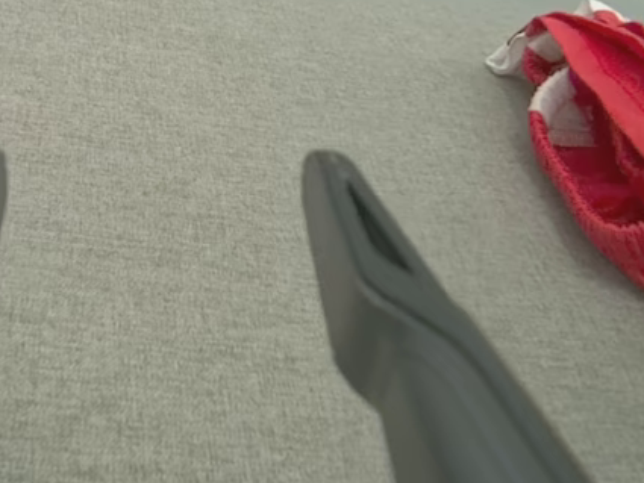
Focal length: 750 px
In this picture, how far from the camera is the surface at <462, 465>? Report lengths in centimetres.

7.3 centimetres

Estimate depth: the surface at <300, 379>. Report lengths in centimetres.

19.8 centimetres

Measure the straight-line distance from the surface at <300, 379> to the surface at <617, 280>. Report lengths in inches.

4.9 inches

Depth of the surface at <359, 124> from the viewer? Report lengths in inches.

11.1 inches

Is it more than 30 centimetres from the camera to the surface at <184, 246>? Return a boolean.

false

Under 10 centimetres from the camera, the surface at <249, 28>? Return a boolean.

false

